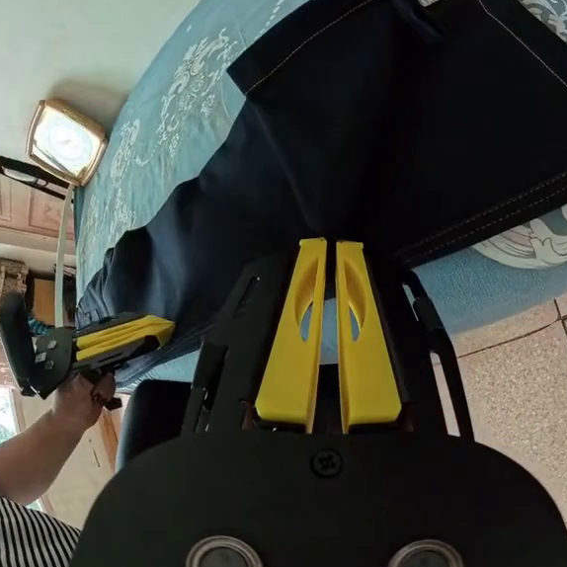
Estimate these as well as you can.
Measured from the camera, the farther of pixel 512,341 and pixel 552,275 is pixel 512,341.
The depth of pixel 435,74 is 5.8 in.
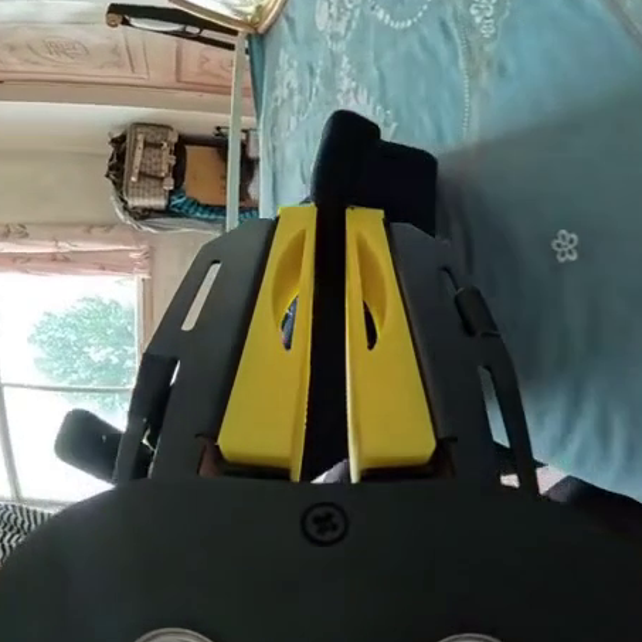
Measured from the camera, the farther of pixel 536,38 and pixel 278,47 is pixel 278,47.
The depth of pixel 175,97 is 77.2 in.
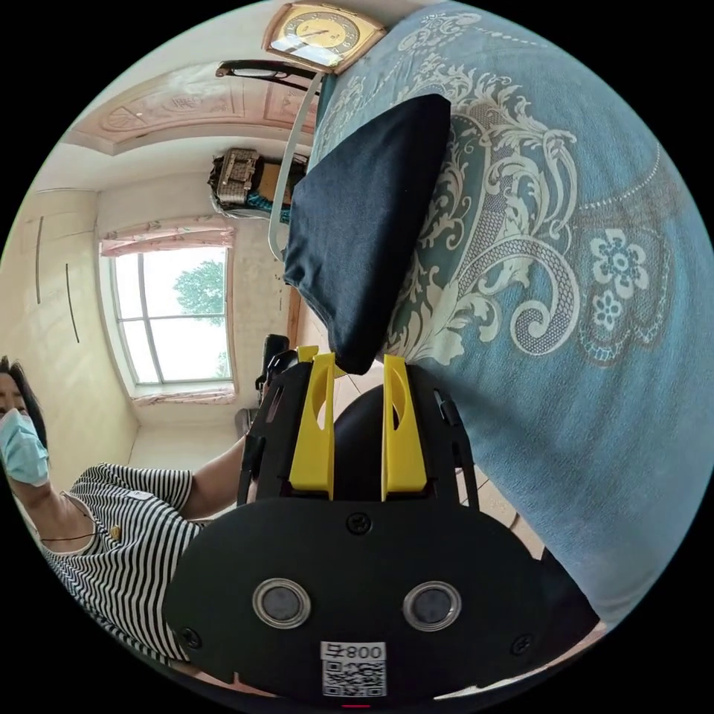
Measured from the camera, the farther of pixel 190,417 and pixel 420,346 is pixel 190,417.
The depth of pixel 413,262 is 7.9 in.
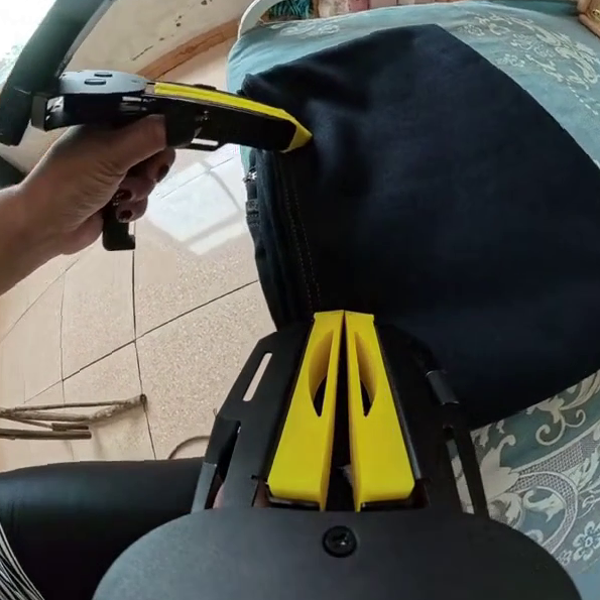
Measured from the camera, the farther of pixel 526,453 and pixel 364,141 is pixel 364,141.
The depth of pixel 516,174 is 7.2 in.
